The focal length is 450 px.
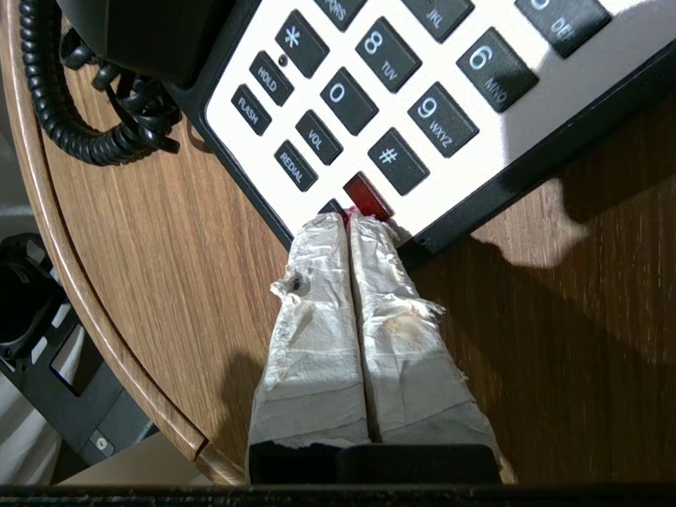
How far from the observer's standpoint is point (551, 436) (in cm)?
15.7

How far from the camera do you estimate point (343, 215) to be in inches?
5.11

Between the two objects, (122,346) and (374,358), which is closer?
(374,358)

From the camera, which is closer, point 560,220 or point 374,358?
point 374,358

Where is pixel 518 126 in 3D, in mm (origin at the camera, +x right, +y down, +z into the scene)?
(38, -27, 98)

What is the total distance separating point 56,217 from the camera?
0.841ft

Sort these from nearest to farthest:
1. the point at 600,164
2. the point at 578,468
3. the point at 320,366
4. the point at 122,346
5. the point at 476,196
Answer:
the point at 320,366, the point at 476,196, the point at 600,164, the point at 578,468, the point at 122,346

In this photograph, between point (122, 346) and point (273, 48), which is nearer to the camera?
point (273, 48)

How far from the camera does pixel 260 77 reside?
12.9cm

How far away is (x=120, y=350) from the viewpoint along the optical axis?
10.06 inches

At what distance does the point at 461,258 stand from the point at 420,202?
0.045 metres

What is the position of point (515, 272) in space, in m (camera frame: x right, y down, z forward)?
(0.056, 0.006, 0.148)

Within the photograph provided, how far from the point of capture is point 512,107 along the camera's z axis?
98 mm

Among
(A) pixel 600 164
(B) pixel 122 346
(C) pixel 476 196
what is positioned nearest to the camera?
(C) pixel 476 196

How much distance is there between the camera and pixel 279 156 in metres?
0.136

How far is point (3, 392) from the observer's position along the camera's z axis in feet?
2.332

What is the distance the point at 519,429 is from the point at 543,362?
2.8 cm

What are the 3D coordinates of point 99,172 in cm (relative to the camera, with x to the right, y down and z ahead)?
(-12.8, -4.3, 23.3)

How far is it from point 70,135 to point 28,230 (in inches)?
16.11

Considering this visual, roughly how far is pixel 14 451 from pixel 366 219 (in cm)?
100.3

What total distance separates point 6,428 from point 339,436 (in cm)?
95.2

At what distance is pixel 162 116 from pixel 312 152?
67mm

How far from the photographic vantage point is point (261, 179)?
5.70 inches
